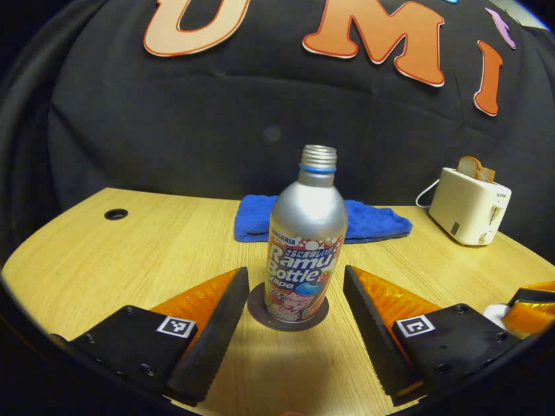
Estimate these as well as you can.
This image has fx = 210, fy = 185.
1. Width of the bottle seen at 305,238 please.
6.0 cm
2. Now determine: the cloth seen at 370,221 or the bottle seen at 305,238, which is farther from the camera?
the cloth
